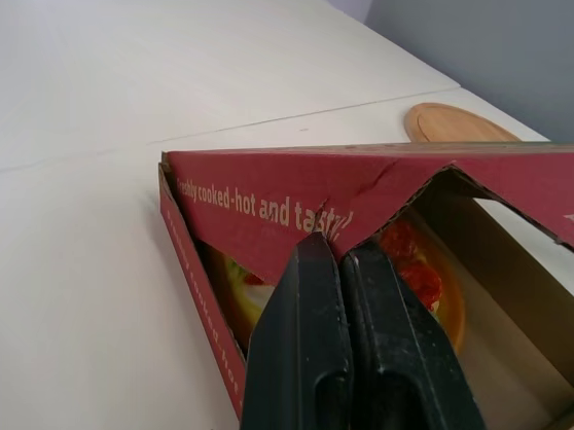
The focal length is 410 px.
(1) dist the spot at pixel <160, 240> to the spot at pixel <307, 133>? Answer in m. Leave out the unit.
Solution: 0.202
(2) From where the camera stands, is the spot at pixel <178, 424> or the spot at pixel <41, 193> closer?
Solution: spot at pixel <178, 424>
(3) Camera distance of the spot at pixel <225, 281>? Answer in m. Leave out the unit.
Solution: 0.222
(4) Give an estimate of the distance between the spot at pixel <62, 187> and the spot at pixel <41, 193>. Answer in m. Leave out the unit.
Solution: 0.012
(5) depth from camera for the spot at pixel <160, 240>
Answer in m. Leave out the unit.
Solution: 0.248
